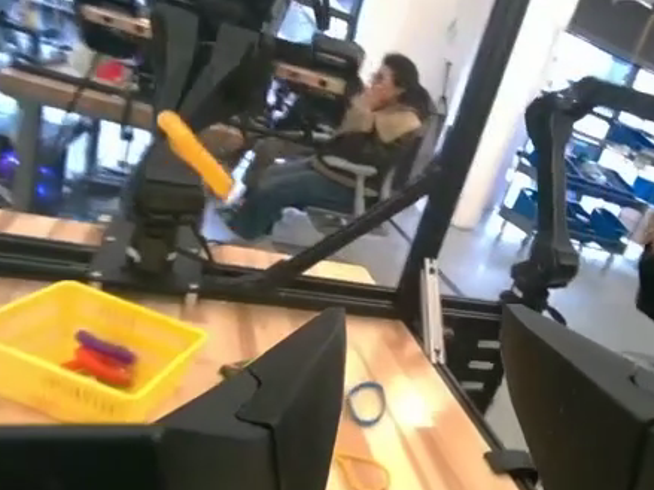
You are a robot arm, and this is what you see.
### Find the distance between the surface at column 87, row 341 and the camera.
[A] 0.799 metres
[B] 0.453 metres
B

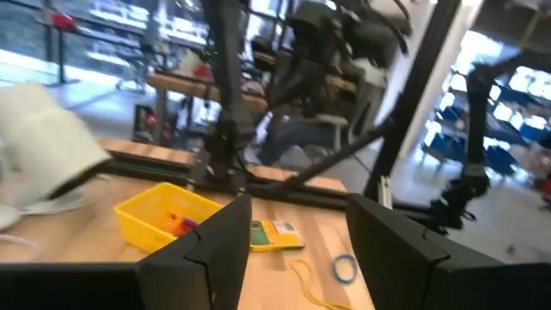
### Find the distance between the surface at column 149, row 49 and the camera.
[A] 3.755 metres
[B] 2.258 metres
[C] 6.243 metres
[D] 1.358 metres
A

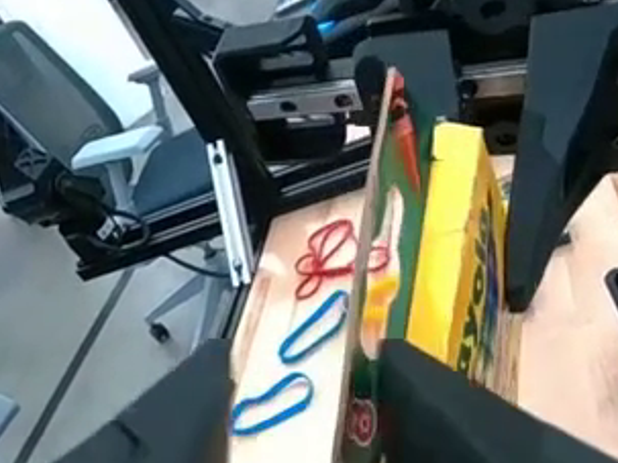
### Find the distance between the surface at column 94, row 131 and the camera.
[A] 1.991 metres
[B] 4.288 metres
A

